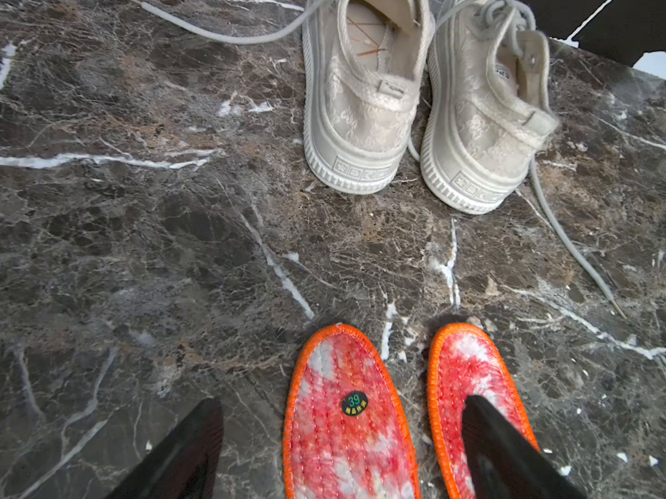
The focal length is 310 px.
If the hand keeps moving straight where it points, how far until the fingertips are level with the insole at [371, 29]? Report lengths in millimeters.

286 millimetres

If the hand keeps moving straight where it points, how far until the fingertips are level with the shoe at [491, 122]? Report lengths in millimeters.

165 millimetres

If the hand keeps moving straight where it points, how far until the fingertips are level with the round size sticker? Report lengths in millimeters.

62 millimetres

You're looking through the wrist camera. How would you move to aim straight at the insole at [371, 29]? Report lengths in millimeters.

33 millimetres right / 117 millimetres up

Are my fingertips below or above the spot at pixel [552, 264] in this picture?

Below

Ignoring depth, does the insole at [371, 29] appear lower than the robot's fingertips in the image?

Nope

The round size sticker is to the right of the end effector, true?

Yep

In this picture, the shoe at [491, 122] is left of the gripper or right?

Right

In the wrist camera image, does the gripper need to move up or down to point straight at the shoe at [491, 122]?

Up

